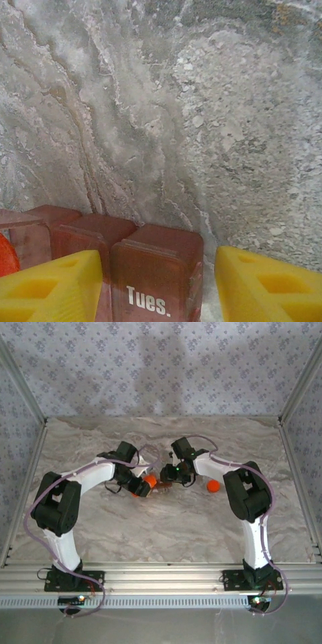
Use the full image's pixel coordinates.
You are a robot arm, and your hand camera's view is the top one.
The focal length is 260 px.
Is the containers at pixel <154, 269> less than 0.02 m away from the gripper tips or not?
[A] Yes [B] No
A
